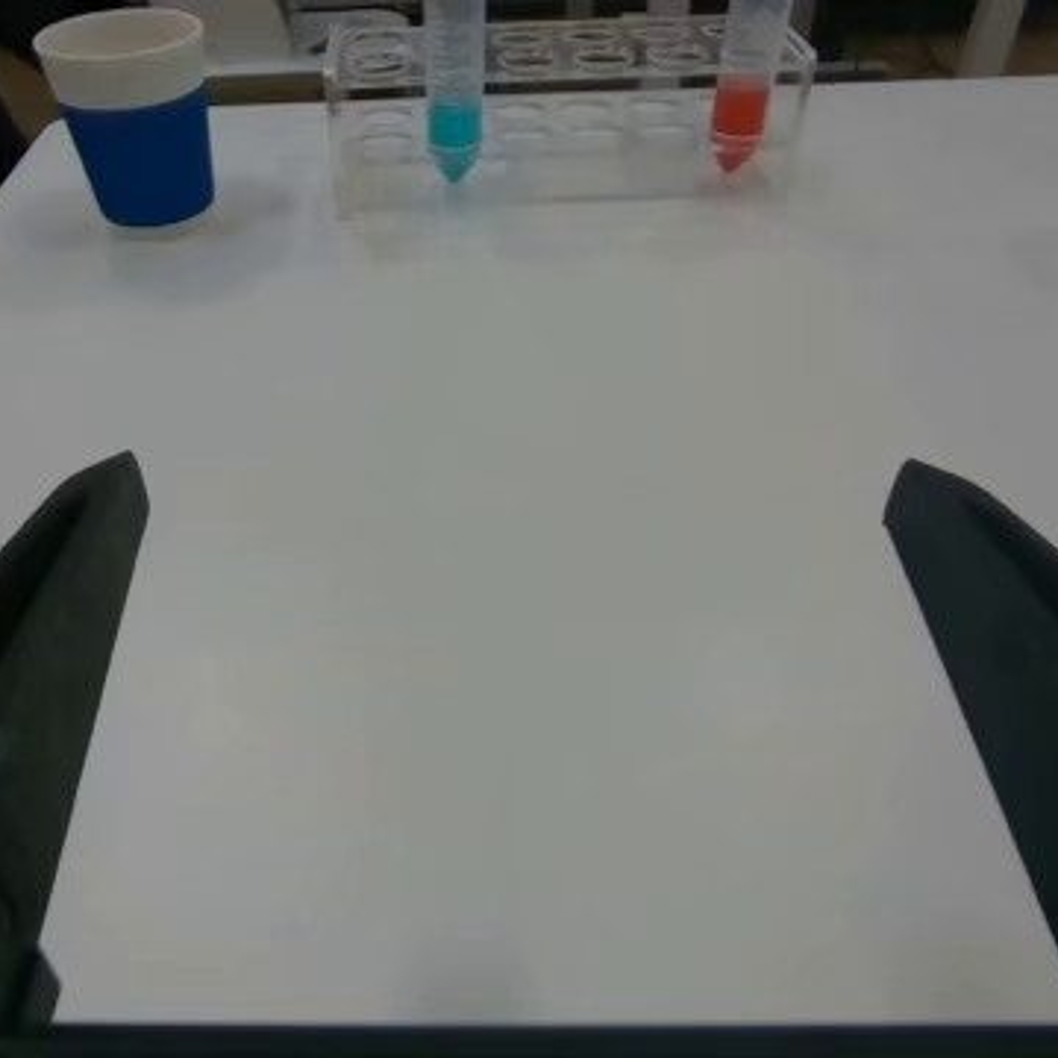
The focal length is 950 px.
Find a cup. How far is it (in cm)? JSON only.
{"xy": [121, 57], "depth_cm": 41.8}
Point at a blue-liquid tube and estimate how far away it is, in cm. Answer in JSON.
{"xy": [454, 121], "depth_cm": 47.8}
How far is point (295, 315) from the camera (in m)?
0.433
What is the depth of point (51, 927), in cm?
23.4
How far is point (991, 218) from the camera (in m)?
0.488
